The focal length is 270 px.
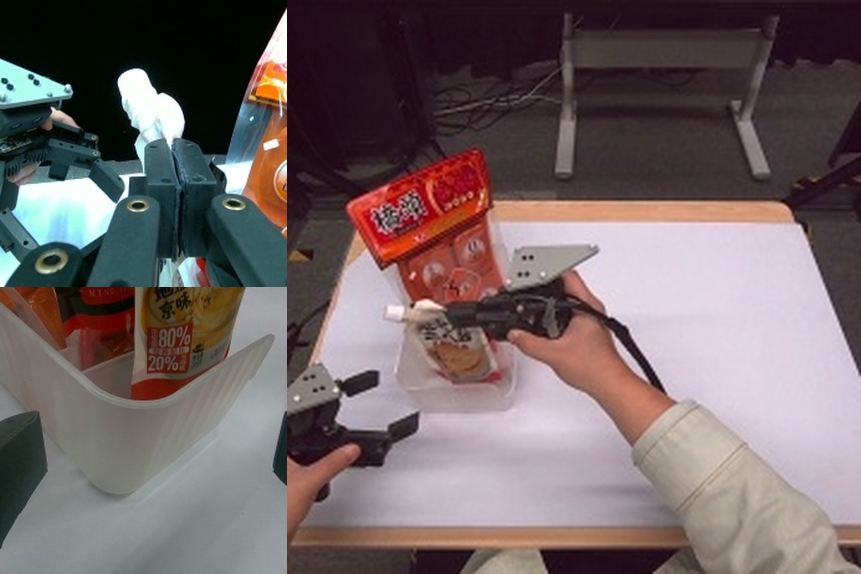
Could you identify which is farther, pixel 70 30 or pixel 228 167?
pixel 70 30

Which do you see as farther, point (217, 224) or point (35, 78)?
point (35, 78)

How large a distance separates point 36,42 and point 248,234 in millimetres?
759

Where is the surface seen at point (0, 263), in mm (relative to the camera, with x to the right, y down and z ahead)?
(-149, 126, 282)

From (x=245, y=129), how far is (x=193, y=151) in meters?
0.118

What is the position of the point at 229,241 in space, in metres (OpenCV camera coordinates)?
(0.020, 0.022, 0.061)

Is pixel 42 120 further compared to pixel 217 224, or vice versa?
pixel 42 120

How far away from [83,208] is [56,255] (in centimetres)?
29.9

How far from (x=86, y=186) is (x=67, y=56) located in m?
0.477

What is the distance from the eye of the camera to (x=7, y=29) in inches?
26.29

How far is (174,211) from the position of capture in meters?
0.080

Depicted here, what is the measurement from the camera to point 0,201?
0.639ft

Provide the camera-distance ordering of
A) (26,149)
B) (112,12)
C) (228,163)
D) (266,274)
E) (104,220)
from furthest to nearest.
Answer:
(112,12) > (104,220) > (26,149) > (228,163) > (266,274)

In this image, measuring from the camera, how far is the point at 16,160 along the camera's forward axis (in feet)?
0.757

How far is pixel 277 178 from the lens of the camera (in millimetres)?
191

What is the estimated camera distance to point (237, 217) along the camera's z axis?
0.216 ft

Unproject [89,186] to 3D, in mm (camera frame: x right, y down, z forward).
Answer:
(-74, 61, 378)

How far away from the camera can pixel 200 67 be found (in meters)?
0.800

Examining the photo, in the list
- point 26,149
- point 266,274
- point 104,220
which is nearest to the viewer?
point 266,274

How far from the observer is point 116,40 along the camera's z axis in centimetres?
72.5

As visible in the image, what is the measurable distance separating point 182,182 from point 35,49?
0.738m

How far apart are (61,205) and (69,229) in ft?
0.140

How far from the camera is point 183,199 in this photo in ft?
0.268
